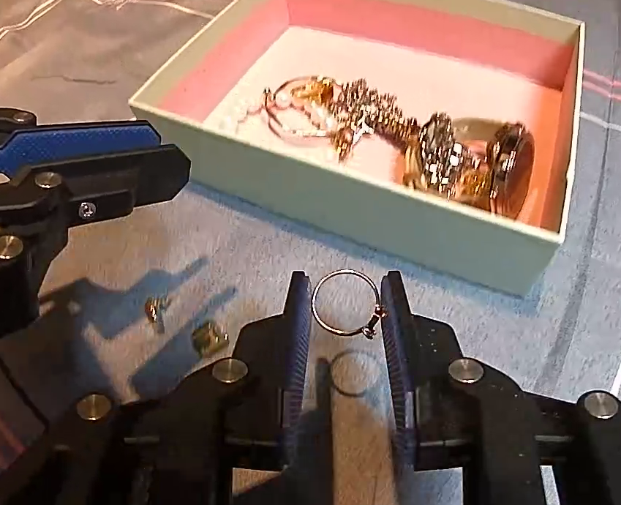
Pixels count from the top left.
Find the depth of the box at x=344, y=202. [m] Round it. If it isn't there, say can't see it.
=> 0.18 meters
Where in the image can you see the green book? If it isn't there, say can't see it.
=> can't see it
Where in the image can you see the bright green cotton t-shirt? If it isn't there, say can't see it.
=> can't see it
